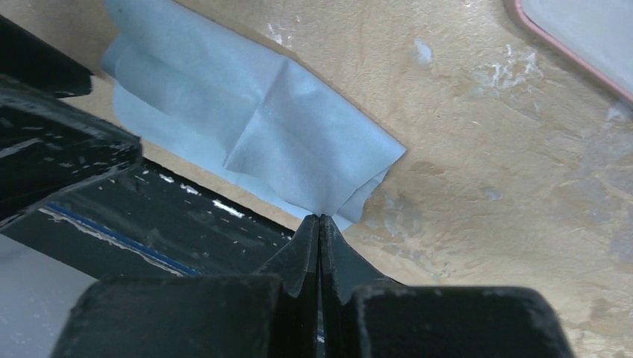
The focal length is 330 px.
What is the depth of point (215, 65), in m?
0.132
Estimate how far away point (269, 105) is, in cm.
13.9
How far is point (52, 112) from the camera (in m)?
0.091
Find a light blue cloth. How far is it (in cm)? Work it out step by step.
Location: (216, 97)
Endpoints: (112, 44), (379, 182)
Apparent size = √((379 - 112)² + (182 - 44)²) = 301 px
Actual size ≈ 13.4 cm
Distance from the camera = focal length × actual size / apparent size = 330 × 13.4 / 301 = 14.7 cm
